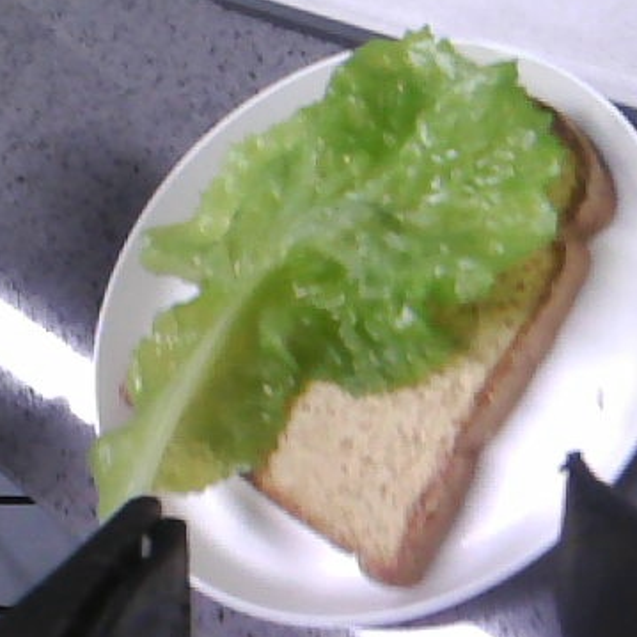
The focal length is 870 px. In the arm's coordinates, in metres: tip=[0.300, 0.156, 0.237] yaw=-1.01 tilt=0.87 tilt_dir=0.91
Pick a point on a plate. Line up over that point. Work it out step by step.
Plate: pixel (593, 396)
Where the gripper would land: (558, 635)
Error right in the picture ~ 0.017 m
Error up in the picture ~ 0.058 m
Picture right, in the arm's axes = (cos(yaw), sin(yaw)) = (cos(-1.01), sin(-1.01)) = (0.532, -0.847)
Picture up, in the arm's axes = (-sin(yaw), cos(yaw)) = (0.847, 0.532)
Move = error right * picture right + error up * picture up = 0.017 * (0.532, -0.847) + 0.058 * (0.847, 0.532) = (0.058, 0.016) m
Goal = tip + move = (0.300, 0.156) + (0.058, 0.016) = (0.358, 0.172) m
Length of the move = sqrt(0.058**2 + 0.016**2) = 0.060 m
Lined up before moving (within 0.02 m)? 0.060 >= 0.02, so no
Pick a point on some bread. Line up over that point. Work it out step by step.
Bread: pixel (373, 469)
Where the gripper would land: (558, 635)
Error right in the picture ~ -0.039 m
Error up in the picture ~ 0.041 m
Picture right, in the arm's axes = (cos(yaw), sin(yaw)) = (cos(-1.01), sin(-1.01)) = (0.532, -0.847)
Picture up, in the arm's axes = (-sin(yaw), cos(yaw)) = (0.847, 0.532)
Move = error right * picture right + error up * picture up = -0.039 * (0.532, -0.847) + 0.041 * (0.847, 0.532) = (0.014, 0.055) m
Goal = tip + move = (0.300, 0.156) + (0.014, 0.055) = (0.314, 0.211) m
Length of the move = sqrt(0.014**2 + 0.055**2) = 0.057 m
Lined up before moving (within 0.02 m)? 0.057 >= 0.02, so no
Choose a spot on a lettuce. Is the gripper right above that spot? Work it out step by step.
Lettuce: pixel (348, 228)
Where the gripper would land: (558, 635)
Error right in the picture ~ -0.033 m
Error up in the picture ~ 0.099 m
Picture right, in the arm's axes = (cos(yaw), sin(yaw)) = (cos(-1.01), sin(-1.01)) = (0.532, -0.847)
Picture up, in the arm's axes = (-sin(yaw), cos(yaw)) = (0.847, 0.532)
Move = error right * picture right + error up * picture up = -0.033 * (0.532, -0.847) + 0.099 * (0.847, 0.532) = (0.066, 0.081) m
Goal = tip + move = (0.300, 0.156) + (0.066, 0.081) = (0.366, 0.237) m
Length of the move = sqrt(0.066**2 + 0.081**2) = 0.104 m
Lined up (within 0.02 m)? 0.104 >= 0.02, so no
